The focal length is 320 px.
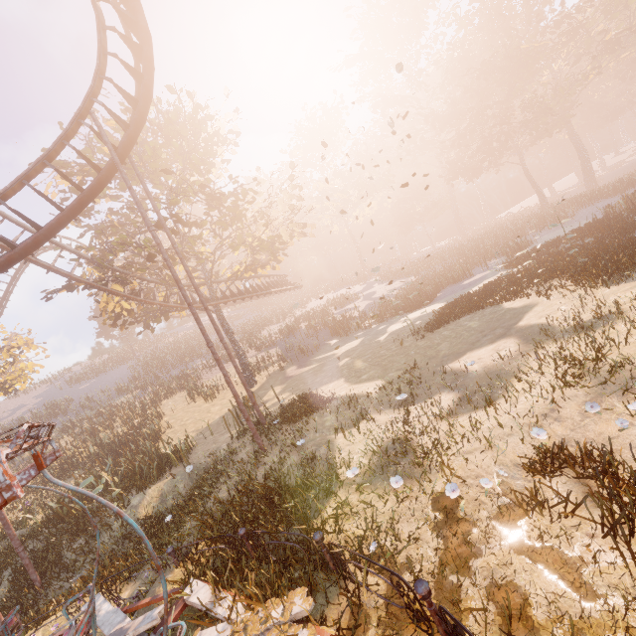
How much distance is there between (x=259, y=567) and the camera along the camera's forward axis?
581cm

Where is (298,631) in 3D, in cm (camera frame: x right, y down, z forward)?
(-22, 350, 355)

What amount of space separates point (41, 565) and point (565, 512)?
14.6 meters

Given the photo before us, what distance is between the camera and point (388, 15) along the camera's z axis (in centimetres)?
4778

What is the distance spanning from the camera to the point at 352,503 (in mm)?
6215

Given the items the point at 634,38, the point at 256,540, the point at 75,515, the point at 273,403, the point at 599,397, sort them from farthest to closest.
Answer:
the point at 634,38 → the point at 273,403 → the point at 75,515 → the point at 256,540 → the point at 599,397

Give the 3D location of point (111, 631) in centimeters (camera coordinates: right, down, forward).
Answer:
(-332, 505, 512)

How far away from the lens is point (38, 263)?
15.6 m

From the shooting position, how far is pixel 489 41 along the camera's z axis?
4331cm

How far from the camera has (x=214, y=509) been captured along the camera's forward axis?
758 cm

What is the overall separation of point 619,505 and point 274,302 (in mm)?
68101

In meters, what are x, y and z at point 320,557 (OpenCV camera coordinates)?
(0.04, 3.82, 5.07)

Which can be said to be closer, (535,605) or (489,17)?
(535,605)

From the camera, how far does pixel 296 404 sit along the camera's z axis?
11969 millimetres

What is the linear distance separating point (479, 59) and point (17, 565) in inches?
2656

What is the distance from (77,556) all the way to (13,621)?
7.00 metres

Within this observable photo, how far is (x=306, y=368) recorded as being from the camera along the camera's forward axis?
21453 mm

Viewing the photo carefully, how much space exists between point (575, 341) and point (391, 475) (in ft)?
17.6

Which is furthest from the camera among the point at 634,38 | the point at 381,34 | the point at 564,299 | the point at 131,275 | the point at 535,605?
the point at 381,34

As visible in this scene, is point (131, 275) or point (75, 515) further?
point (131, 275)

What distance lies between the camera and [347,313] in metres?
32.4

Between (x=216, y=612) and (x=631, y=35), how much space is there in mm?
65592
